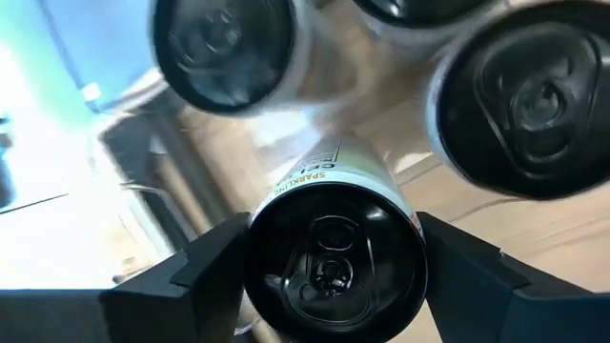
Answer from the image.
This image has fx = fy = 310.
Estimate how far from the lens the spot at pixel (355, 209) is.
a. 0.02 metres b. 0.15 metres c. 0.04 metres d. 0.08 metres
d
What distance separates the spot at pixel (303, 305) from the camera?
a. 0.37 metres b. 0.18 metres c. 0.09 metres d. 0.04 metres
c
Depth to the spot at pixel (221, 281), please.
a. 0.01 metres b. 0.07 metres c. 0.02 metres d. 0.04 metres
b
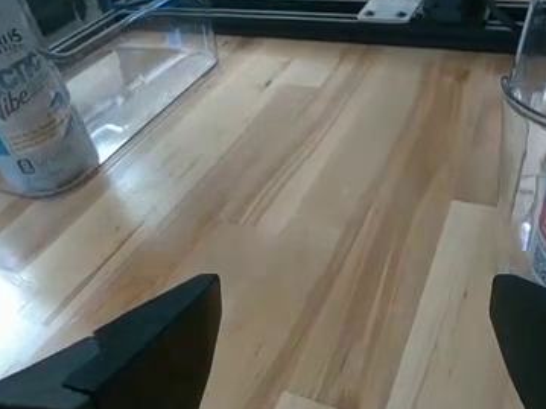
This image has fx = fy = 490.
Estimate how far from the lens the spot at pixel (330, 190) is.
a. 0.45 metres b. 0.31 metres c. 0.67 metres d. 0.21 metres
b
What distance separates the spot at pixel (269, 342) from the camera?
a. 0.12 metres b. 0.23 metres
b
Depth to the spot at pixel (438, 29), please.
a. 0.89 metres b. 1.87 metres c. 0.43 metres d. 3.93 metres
c
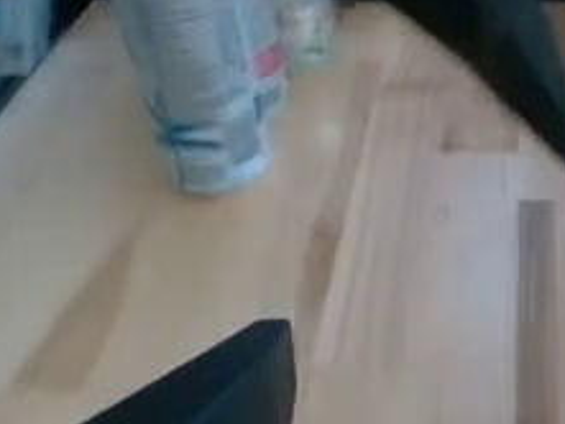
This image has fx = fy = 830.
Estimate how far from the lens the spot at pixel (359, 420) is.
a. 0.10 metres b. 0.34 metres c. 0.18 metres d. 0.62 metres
b
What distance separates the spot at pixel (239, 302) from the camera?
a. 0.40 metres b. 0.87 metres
a
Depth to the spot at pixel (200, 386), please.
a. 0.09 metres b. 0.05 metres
a
